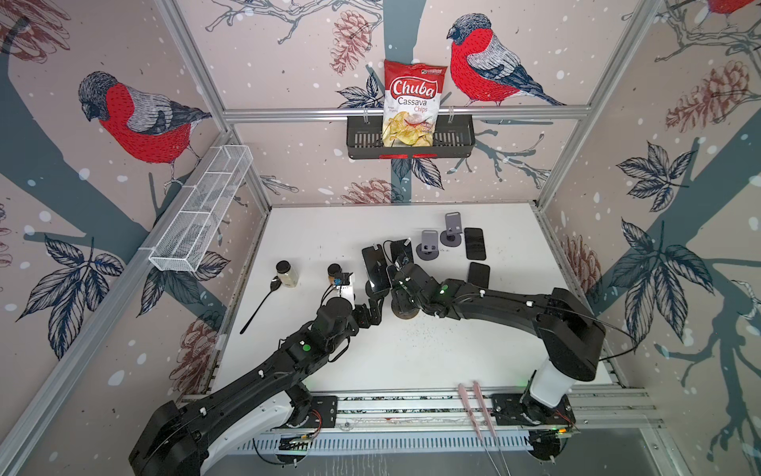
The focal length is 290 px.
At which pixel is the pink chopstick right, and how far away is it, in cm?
(477, 388), 79.5 cm
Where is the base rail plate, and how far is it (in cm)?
(488, 419), 71.5 cm
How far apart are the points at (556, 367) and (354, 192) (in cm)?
95.1
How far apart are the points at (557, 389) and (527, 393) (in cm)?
10.1
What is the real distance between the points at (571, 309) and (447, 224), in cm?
61.1
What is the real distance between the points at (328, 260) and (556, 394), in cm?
77.1
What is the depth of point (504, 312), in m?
0.524
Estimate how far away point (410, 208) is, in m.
1.271
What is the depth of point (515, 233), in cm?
113.8
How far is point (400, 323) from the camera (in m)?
0.903
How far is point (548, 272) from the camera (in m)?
1.023
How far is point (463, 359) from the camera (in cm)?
83.3
